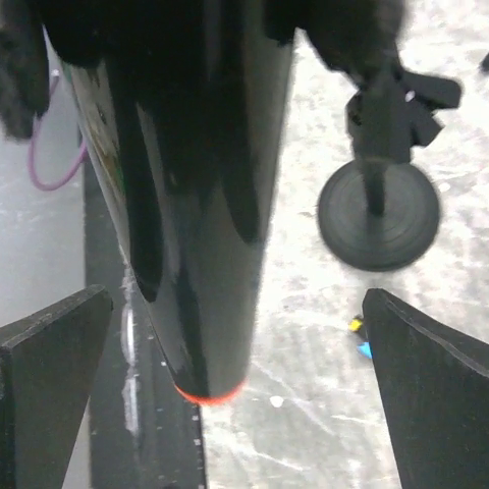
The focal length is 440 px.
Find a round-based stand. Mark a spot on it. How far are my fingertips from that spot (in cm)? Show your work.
Where the fingertips would meet: pixel (233, 298), depth ≈ 14.9 cm
Round-based stand: pixel (378, 243), depth ≈ 39.0 cm
Ahead = object depth - fingertip depth = 39.0 - 14.9 = 24.1 cm
Right of the fingertips ≈ 11.9 cm
Down from the fingertips ≈ -1.7 cm
Distance = √(ahead² + right² + down²) = √(24.1² + 11.9² + (-1.7)²) = 26.9 cm
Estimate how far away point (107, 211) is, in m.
0.494
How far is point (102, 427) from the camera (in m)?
0.427
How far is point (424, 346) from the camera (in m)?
0.098
